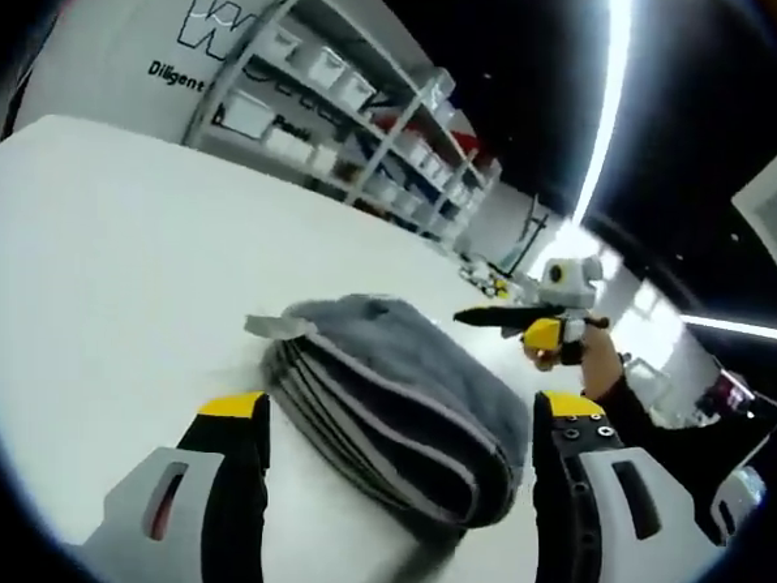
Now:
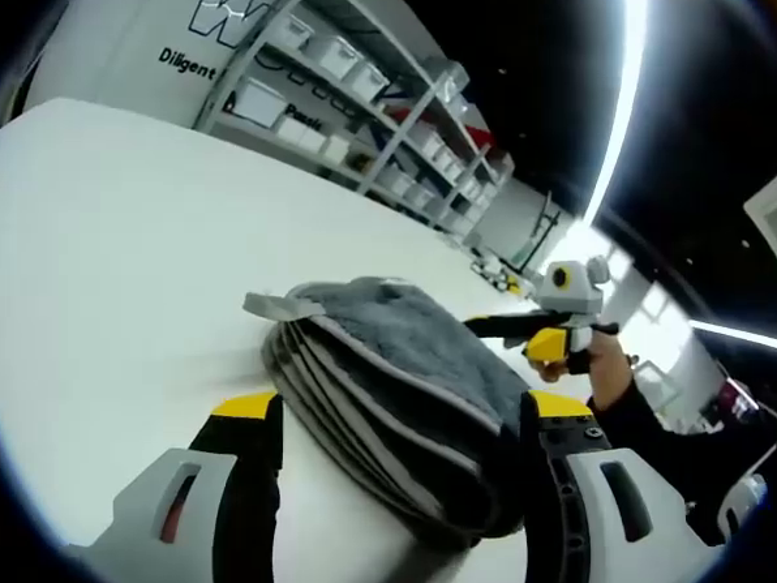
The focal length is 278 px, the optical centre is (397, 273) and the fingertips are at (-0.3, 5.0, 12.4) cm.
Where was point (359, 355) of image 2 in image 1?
[349, 368]
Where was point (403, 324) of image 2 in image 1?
[389, 337]
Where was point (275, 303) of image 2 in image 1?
[274, 323]
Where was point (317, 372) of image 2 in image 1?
[313, 384]
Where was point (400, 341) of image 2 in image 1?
[387, 353]
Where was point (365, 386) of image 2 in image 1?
[356, 396]
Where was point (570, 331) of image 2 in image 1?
[564, 323]
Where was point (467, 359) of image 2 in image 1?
[449, 367]
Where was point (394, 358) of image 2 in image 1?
[381, 369]
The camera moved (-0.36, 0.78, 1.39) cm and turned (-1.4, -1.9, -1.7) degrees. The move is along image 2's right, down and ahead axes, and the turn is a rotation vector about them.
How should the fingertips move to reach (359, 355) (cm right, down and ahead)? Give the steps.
Match in image 1: (349, 368)
Lens distortion: small
Corrected for the turn = (349, 368) rotated by (1.4, 1.9, 1.7) degrees = (356, 359)
Shift in y = 359 - 355 = 4 px, too small to triangulate
Estimated depth: about 13.4 cm
Right of the camera: about -1.9 cm
Down from the camera: about 4.1 cm
From the fingertips = (right, down, depth) - fingertips = (-1.9, 4.1, 13.4) - (-0.3, 5.0, 12.4) = (-1.6, -0.9, 1.0) cm
Between the fingers? maybe
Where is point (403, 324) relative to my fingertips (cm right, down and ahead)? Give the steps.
Match in image 1: (389, 337)
Lens distortion: small
Corrected for the turn = (389, 337) rotated by (1.4, 1.9, 1.7) degrees = (396, 330)
Shift in x = 396 - 403 = -7 px, too small to triangulate
Estimated depth: about 17.0 cm
Right of the camera = (x - centre x) * depth / focal length = (403 - 397) * 17.0 / 278 = 0.4 cm
Down from the camera = (y - centre y) * depth / focal length = (324 - 273) * 17.0 / 278 = 3.1 cm
From the fingertips = (right, down, depth) - fingertips = (0.4, 3.1, 17.0) - (-0.3, 5.0, 12.4) = (0.7, -1.9, 4.6) cm
Between the fingers? no
